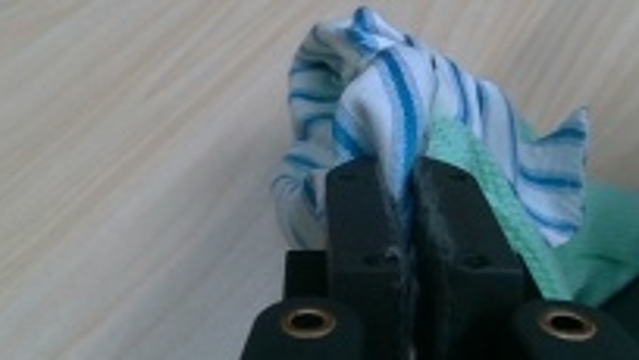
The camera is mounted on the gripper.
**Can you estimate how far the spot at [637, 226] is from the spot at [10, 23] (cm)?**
26.3

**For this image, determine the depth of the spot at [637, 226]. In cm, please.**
23.0

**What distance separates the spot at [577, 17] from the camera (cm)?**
30.3

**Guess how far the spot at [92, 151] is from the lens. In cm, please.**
25.5

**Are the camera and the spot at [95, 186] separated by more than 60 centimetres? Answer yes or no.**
No

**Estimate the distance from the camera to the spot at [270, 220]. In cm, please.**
23.8

